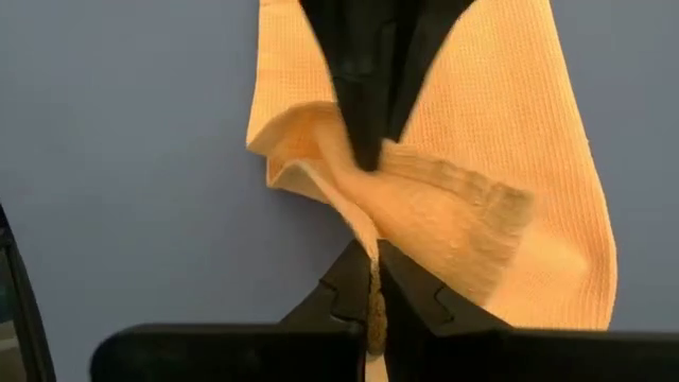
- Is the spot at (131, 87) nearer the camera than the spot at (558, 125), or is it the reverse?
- It's the spot at (558, 125).
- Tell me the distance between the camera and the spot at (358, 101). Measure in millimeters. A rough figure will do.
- It's about 129 millimeters away.
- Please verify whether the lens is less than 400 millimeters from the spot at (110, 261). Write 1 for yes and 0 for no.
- 1
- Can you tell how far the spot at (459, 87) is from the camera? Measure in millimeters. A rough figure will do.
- About 250 millimeters.
